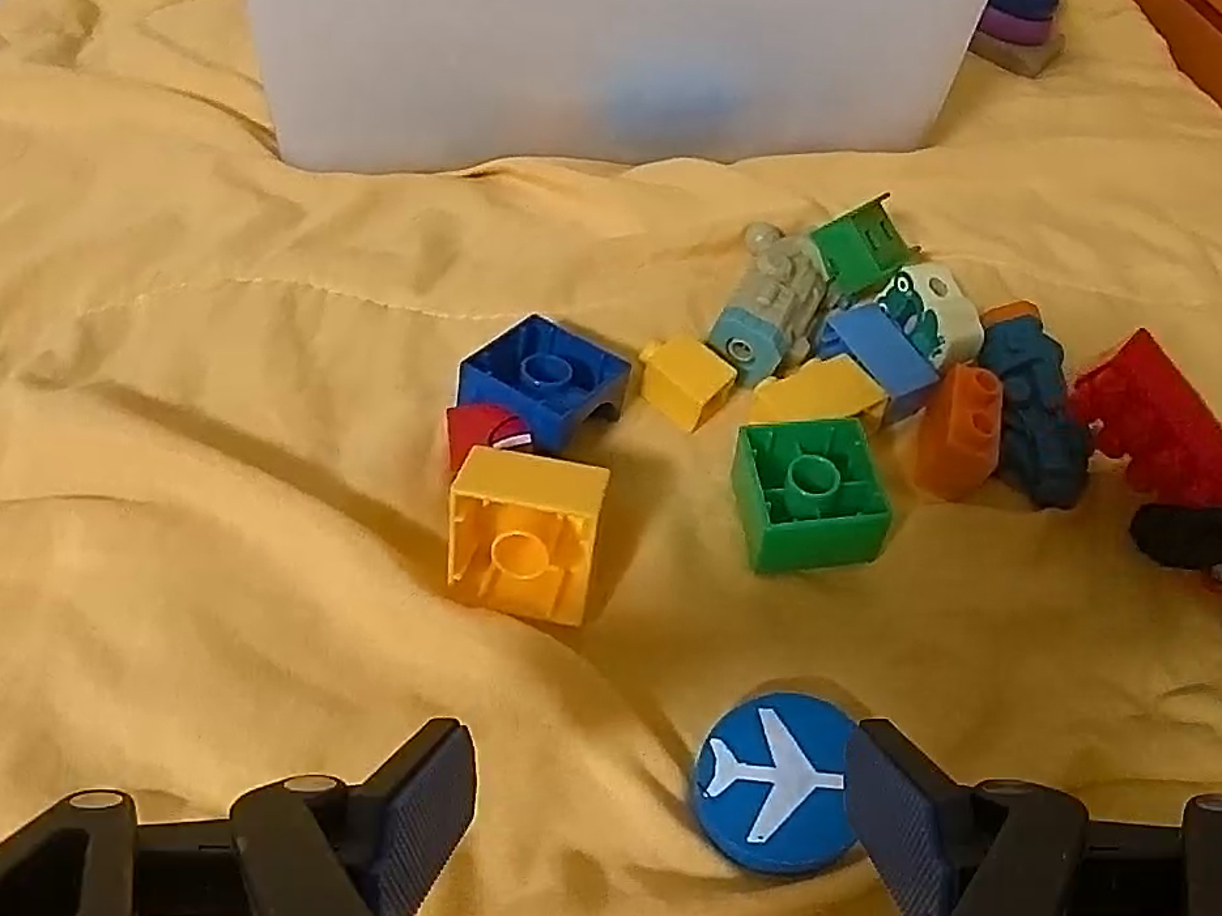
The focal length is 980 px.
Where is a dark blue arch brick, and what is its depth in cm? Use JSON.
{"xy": [544, 376], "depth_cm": 24.1}
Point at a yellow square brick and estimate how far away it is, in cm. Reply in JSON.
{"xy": [524, 536], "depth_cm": 20.3}
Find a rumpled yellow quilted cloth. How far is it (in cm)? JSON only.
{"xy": [45, 403], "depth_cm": 22.5}
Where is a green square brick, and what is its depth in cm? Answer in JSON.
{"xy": [808, 497], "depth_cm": 22.2}
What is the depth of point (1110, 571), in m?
0.238
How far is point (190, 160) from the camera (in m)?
0.295
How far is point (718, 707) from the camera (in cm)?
20.9
